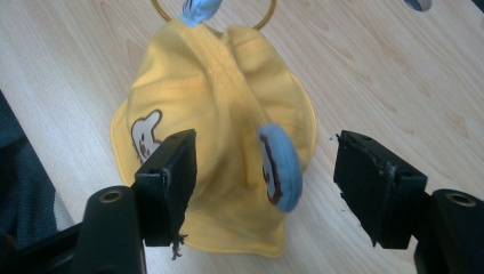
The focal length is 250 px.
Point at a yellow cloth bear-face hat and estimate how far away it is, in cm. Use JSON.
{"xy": [217, 87], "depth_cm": 13.0}
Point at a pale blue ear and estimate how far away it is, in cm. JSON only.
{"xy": [194, 14], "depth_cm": 14.9}
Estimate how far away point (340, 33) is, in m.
0.324
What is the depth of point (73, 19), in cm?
26.8
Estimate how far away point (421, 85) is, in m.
0.322
